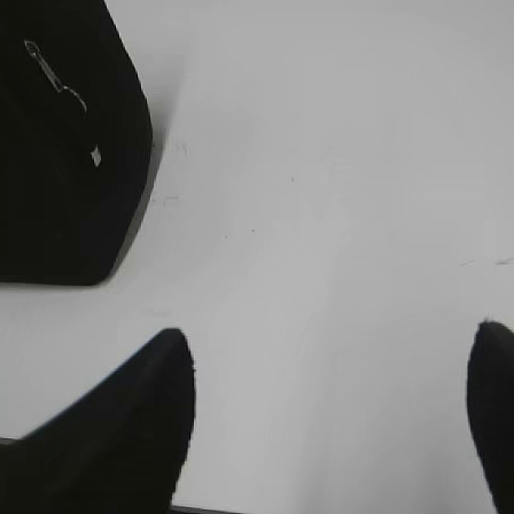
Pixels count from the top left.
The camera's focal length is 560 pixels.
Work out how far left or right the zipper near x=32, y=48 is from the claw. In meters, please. left 0.161
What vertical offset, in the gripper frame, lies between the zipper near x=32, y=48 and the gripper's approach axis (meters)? up 0.047
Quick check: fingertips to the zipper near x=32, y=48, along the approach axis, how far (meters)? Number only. 0.236
